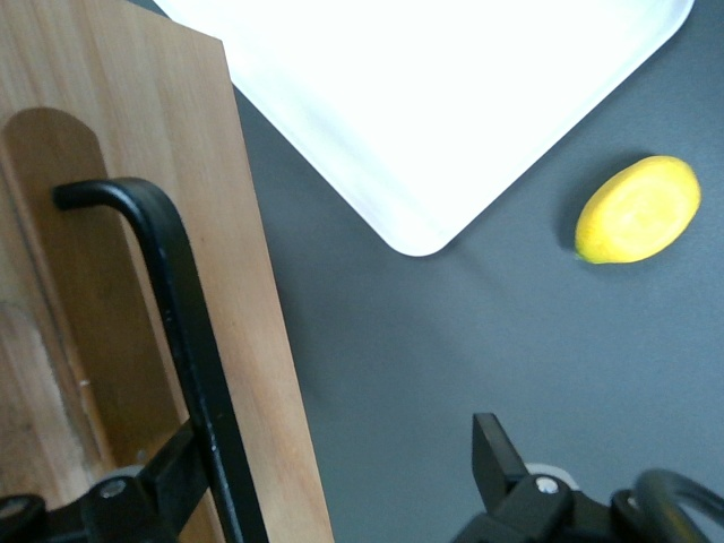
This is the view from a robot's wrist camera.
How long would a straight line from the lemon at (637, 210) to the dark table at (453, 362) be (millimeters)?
194 millimeters
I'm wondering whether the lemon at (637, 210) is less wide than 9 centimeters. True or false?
true
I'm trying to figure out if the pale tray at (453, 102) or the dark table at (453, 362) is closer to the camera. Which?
the pale tray
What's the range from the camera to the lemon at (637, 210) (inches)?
11.1 inches
